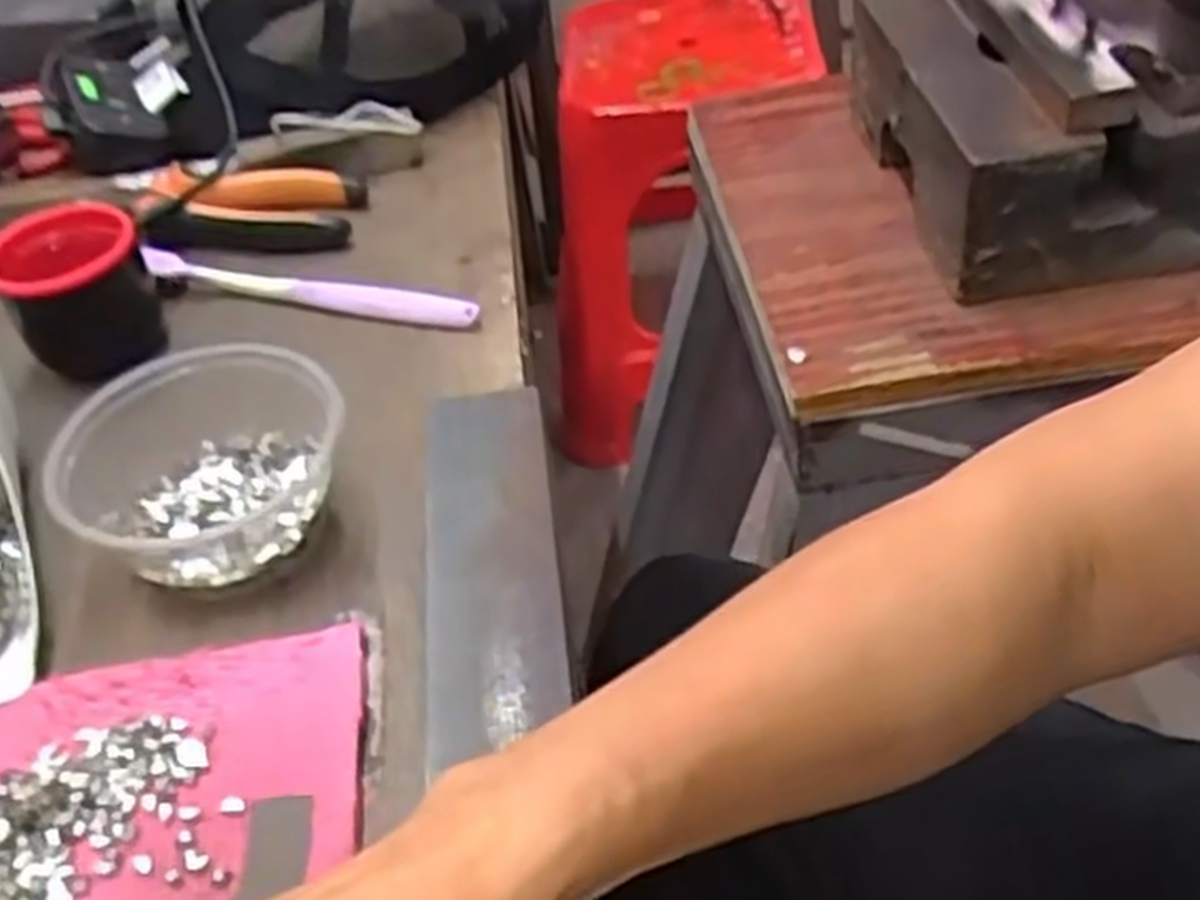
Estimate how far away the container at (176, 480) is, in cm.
47.8
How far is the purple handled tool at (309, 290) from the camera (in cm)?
58.9
